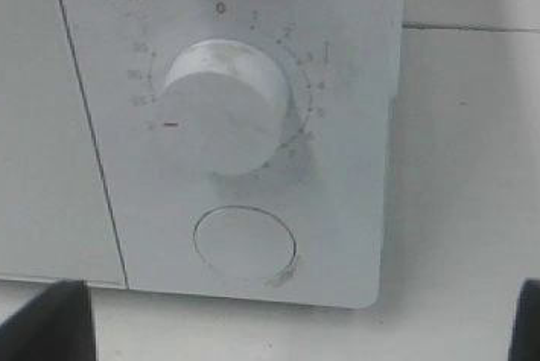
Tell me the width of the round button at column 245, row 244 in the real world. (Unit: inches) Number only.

1.4

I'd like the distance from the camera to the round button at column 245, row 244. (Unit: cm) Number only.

26.3

